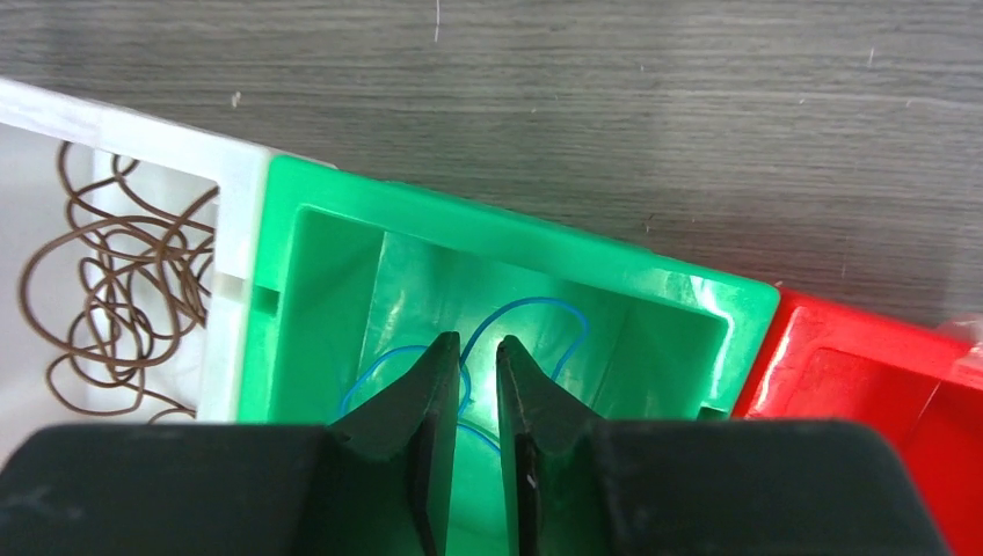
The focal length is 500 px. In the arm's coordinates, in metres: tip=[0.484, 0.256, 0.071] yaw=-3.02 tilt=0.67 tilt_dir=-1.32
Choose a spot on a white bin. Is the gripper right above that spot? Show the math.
White bin: pixel (238, 290)
Going straight down, the gripper lands at: (490, 304)
Gap right in the image ≈ -0.055 m
Gap up in the image ≈ 0.022 m
Image right, in the arm's axes = (cos(yaw), sin(yaw)) = (cos(-3.02), sin(-3.02)) = (-0.993, -0.121)
Image up, in the arm's axes = (-sin(yaw), cos(yaw)) = (0.121, -0.993)
Move = gap right · image right + gap up · image up = -0.055 · (-0.993, -0.121) + 0.022 · (0.121, -0.993) = (0.057, -0.015) m
New position = tip + move = (0.484, 0.256) + (0.057, -0.015) = (0.541, 0.241) m
Length of the move = √(0.057² + (-0.015)²) = 0.059 m
Lined up (within 0.02 m)? 0.059 ≥ 0.02, so no
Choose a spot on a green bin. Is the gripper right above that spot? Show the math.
Green bin: pixel (522, 232)
Going straight down, the gripper lands at: (490, 304)
Gap right in the image ≈ 0.014 m
Gap up in the image ≈ 0.037 m
Image right, in the arm's axes = (cos(yaw), sin(yaw)) = (cos(-3.02), sin(-3.02)) = (-0.993, -0.121)
Image up, in the arm's axes = (-sin(yaw), cos(yaw)) = (0.121, -0.993)
Move = gap right · image right + gap up · image up = 0.014 · (-0.993, -0.121) + 0.037 · (0.121, -0.993) = (-0.009, -0.038) m
New position = tip + move = (0.484, 0.256) + (-0.009, -0.038) = (0.475, 0.218) m
Length of the move = √((-0.009)² + (-0.038)²) = 0.039 m
Lined up (within 0.02 m)? 0.039 ≥ 0.02, so no
